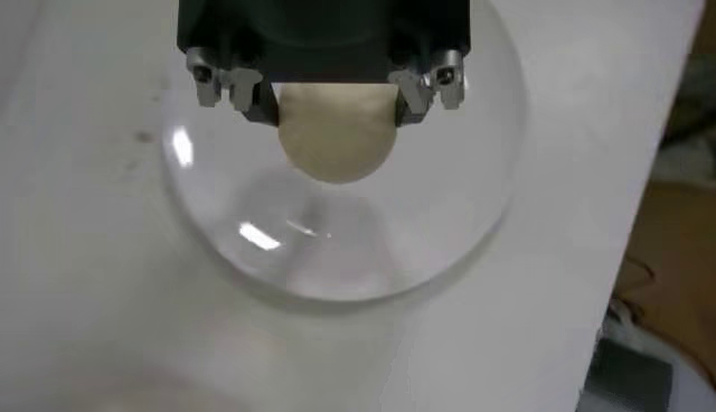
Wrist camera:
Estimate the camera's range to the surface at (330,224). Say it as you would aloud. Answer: thirty-three centimetres
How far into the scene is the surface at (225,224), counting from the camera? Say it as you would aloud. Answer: thirty-two centimetres
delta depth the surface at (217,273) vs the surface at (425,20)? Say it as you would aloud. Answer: twenty-one centimetres
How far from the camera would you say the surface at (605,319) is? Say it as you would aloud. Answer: eighty-one centimetres
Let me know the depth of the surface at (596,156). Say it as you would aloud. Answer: thirty-two centimetres
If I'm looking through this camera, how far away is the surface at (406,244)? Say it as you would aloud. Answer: thirty-one centimetres
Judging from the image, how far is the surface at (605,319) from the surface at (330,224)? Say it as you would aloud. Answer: seventy-nine centimetres
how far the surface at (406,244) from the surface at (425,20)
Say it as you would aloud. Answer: twenty-one centimetres
